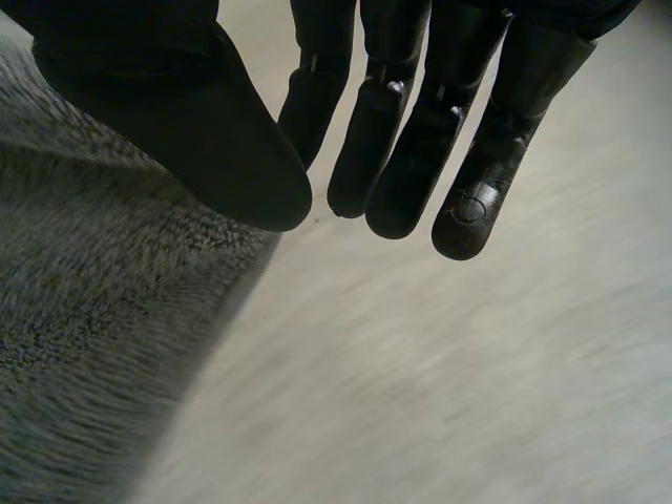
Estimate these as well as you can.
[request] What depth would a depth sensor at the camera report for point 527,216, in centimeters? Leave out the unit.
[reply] 71.7
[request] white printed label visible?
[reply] No.
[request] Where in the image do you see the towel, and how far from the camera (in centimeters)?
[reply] 84,315, 52.5 centimetres
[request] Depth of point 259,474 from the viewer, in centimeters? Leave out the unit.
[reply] 49.3
